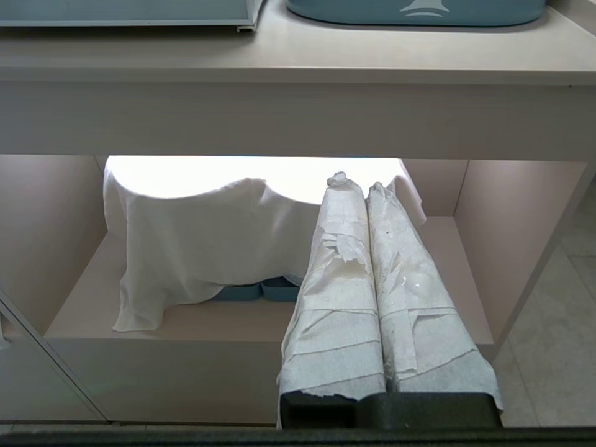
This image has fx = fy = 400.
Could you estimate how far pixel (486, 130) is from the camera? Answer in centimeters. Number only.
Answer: 41.5
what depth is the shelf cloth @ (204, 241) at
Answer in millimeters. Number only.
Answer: 688
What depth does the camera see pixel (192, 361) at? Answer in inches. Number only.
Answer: 31.0
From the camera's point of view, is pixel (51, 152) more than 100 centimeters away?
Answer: no
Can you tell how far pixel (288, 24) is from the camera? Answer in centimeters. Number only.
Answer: 47.1
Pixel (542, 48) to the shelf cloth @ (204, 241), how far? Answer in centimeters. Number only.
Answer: 54.5
